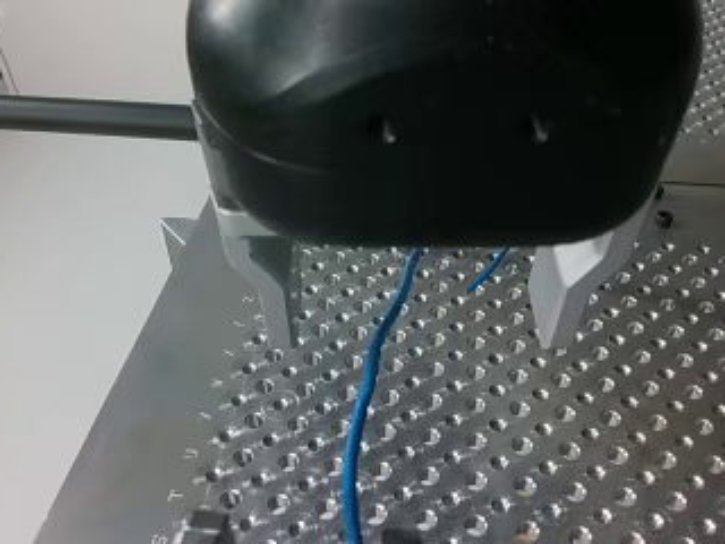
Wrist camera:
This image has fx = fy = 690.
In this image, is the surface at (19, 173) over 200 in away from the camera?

No.

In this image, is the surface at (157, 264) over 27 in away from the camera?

Yes.

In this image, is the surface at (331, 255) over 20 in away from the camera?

No.

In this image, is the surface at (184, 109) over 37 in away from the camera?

No.

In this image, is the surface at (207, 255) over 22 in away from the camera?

No.

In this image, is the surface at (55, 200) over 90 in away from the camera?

No.

